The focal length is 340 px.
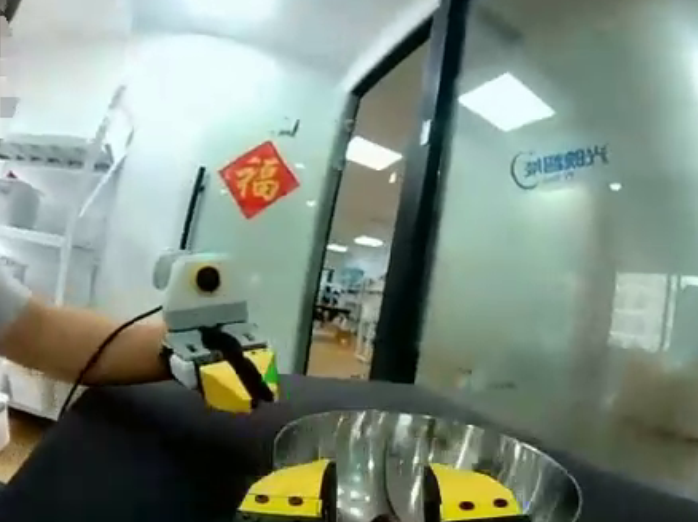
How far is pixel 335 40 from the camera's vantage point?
1794 mm

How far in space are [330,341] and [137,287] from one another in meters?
1.148

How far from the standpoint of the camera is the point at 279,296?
181.4cm

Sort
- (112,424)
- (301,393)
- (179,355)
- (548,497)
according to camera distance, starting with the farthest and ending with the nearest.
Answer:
1. (301,393)
2. (112,424)
3. (179,355)
4. (548,497)

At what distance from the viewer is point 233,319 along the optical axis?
0.985 feet

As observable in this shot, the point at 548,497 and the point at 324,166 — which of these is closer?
the point at 548,497

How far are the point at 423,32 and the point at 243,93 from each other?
1.100 metres

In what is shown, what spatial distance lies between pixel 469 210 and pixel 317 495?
0.830 meters

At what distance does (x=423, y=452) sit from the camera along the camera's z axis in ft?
0.782

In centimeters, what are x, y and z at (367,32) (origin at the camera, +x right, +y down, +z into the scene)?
(7.6, -139.6, 169.5)

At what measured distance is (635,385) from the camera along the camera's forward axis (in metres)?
0.354

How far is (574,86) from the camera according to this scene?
1.776ft

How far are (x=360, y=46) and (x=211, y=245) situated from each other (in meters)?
1.496

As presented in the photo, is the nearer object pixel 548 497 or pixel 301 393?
pixel 548 497

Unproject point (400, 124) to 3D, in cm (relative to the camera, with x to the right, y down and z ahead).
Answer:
(23.7, -66.5, 152.4)

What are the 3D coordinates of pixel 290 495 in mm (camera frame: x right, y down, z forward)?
(-17, 63, 74)

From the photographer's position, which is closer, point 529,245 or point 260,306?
point 529,245

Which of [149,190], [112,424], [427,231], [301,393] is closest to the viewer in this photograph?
[112,424]

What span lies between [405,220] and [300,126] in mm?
1224

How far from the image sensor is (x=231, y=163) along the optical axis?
1789 millimetres

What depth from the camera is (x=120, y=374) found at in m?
0.320

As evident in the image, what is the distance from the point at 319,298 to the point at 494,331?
127.4 cm

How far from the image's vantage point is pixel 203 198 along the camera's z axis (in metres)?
1.742
